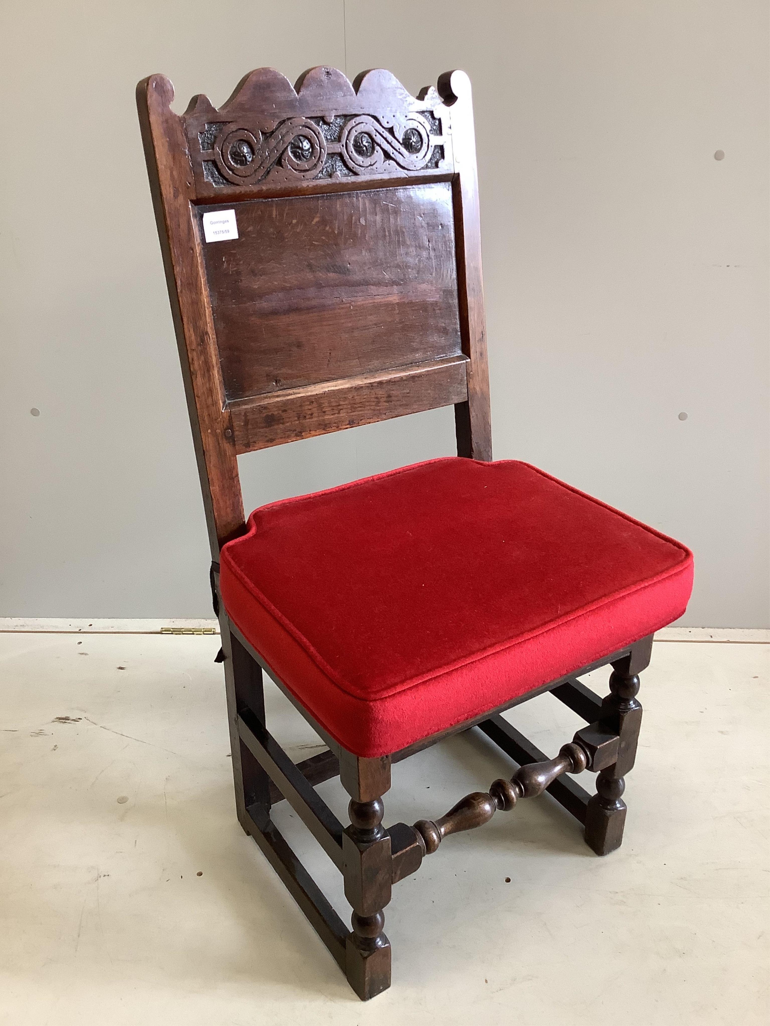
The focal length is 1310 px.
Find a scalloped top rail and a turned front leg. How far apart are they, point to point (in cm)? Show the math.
Scalloped top rail: at (318, 131), depth: about 152.9 cm
Turned front leg: at (368, 876), depth: about 145.3 cm
Difference across the image: about 85.1 cm
Depth difference = 152.9 - 145.3 = 7.6 cm
Total distance = sqrt(difference across the image^2 + depth difference^2) = sqrt(85.1^2 + 7.6^2) = 85.4 cm
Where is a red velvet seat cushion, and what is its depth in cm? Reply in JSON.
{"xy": [442, 593], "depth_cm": 143.2}
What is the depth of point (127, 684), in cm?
208.5
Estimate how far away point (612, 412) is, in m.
2.068
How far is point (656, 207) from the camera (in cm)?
191.3
